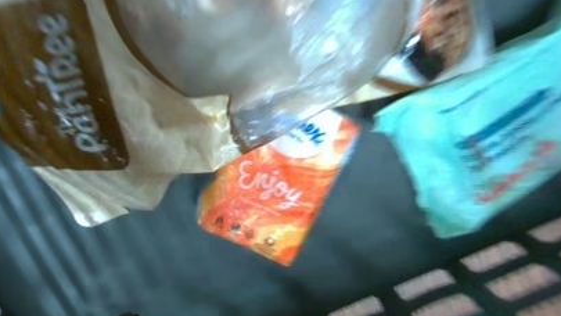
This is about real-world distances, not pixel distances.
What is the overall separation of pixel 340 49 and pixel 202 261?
0.414 feet

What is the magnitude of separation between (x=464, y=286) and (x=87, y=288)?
0.188 meters

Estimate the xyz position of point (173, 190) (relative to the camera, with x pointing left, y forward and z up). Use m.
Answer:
(0.054, 0.225, -0.017)

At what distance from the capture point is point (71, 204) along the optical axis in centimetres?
21.1

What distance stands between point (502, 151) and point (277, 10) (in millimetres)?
119

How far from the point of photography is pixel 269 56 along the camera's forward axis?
0.621 ft

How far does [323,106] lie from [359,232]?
0.249 ft

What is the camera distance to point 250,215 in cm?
20.5

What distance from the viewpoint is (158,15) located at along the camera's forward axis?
0.620 feet

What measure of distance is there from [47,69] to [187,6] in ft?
0.202

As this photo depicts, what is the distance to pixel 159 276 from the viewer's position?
233 millimetres

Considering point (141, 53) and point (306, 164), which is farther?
point (306, 164)

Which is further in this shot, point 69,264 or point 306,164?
point 69,264

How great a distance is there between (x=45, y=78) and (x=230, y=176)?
0.083m

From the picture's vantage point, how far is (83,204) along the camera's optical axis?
21.0 cm

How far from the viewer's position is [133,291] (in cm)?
23.3

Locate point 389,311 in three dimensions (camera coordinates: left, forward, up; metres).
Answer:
(-0.051, 0.210, -0.072)

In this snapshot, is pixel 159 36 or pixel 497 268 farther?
pixel 497 268

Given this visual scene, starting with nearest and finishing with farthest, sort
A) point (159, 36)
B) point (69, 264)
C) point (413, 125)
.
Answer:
point (159, 36) < point (413, 125) < point (69, 264)

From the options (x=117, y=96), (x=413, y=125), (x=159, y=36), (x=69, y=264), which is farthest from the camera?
(x=69, y=264)

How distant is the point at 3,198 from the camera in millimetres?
219

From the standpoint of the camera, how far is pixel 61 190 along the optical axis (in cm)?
20.2

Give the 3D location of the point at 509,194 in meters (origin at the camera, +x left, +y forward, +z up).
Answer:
(-0.107, 0.213, -0.017)
